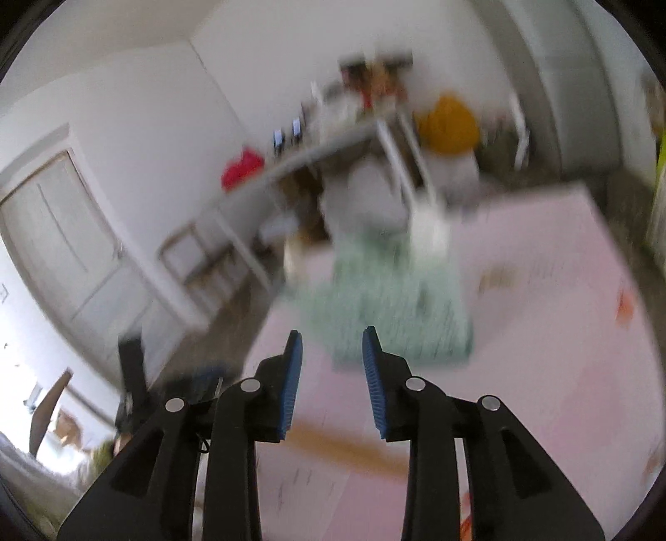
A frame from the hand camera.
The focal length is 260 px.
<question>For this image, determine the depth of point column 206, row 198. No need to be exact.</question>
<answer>about 194 cm</answer>
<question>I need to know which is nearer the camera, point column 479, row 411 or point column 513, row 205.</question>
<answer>point column 479, row 411</answer>
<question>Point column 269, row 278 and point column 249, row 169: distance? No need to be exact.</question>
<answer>about 85 cm</answer>
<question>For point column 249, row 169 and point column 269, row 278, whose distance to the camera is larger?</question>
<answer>point column 269, row 278</answer>
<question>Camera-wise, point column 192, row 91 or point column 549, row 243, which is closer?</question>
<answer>point column 549, row 243</answer>
